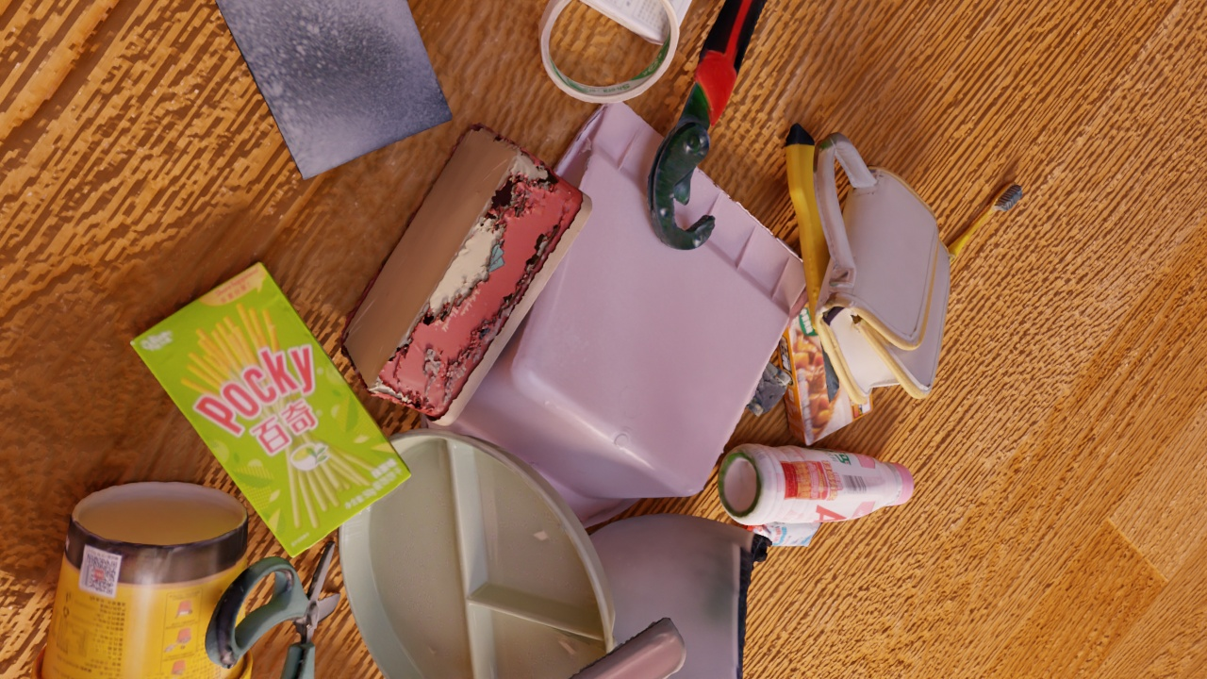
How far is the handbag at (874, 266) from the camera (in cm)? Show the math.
Edges: (850, 141), (854, 399)
True size across the view: about 19.1 cm
Size in the image = sqrt((854 - 850)^2 + (399 - 141)^2) = 258 px
Focal length: about 870 px
Distance = focal length * true size / size in the image = 870 * 19.1 / 258 = 64.4 cm
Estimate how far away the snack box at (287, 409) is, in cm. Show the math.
Edges: (192, 301), (348, 519)
True size across the view: about 15.9 cm
Size in the image = sqrt((348 - 192)^2 + (519 - 301)^2) = 268 px
Distance = focal length * true size / size in the image = 870 * 15.9 / 268 = 51.6 cm
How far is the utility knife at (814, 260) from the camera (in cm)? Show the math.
Edges: (797, 123), (830, 398)
True size across the view: about 20.7 cm
Size in the image = sqrt((830 - 797)^2 + (398 - 123)^2) = 277 px
Distance = focal length * true size / size in the image = 870 * 20.7 / 277 = 65.0 cm
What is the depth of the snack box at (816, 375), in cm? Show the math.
Edges: (792, 319), (858, 418)
True size across the view: about 10.1 cm
Size in the image = sqrt((858 - 792)^2 + (418 - 319)^2) = 119 px
Distance = focal length * true size / size in the image = 870 * 10.1 / 119 = 73.8 cm
